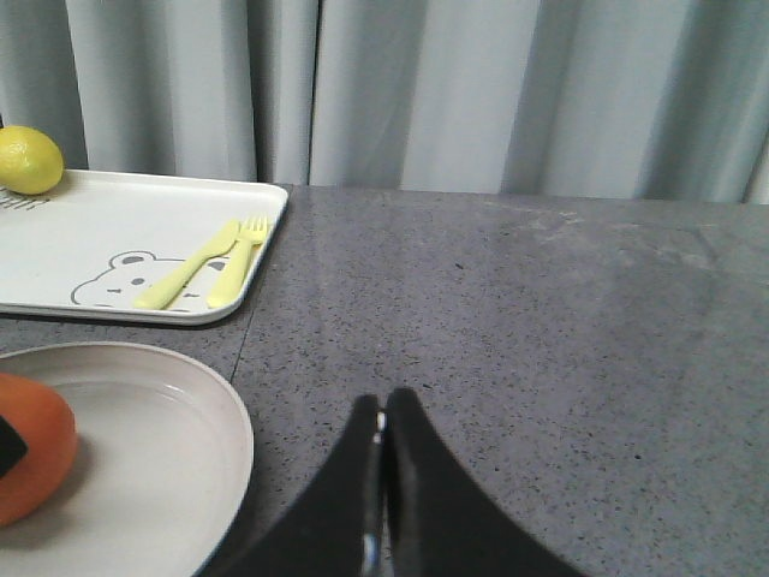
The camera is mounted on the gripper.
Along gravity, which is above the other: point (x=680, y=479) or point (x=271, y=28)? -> Point (x=271, y=28)
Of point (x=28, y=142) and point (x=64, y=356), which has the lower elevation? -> Point (x=64, y=356)
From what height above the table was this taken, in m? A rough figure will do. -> 0.24 meters
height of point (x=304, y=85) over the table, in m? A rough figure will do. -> 0.11 meters
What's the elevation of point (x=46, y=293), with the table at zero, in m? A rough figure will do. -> 0.00 meters
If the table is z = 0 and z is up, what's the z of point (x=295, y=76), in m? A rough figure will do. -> 0.12 meters
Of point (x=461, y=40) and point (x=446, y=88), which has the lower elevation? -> Point (x=446, y=88)
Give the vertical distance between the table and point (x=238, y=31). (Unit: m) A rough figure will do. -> 0.16 meters
